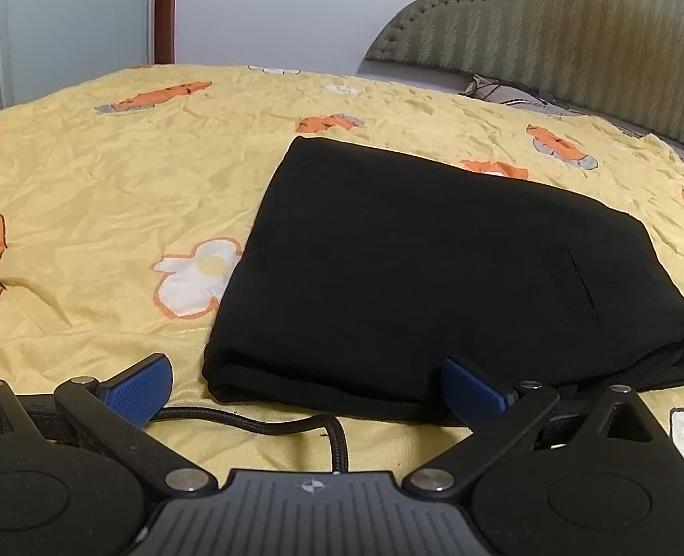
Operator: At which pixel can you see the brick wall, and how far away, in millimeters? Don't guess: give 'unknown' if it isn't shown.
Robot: unknown
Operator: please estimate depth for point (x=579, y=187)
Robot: 413mm.
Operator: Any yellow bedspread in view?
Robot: Yes.
